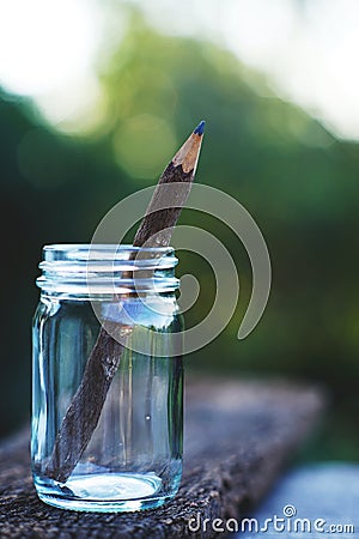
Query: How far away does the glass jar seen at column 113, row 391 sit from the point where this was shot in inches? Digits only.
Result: 25.1
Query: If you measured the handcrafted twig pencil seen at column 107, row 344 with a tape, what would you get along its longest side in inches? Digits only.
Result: 7.1
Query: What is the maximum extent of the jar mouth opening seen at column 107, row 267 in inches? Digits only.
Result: 2.5
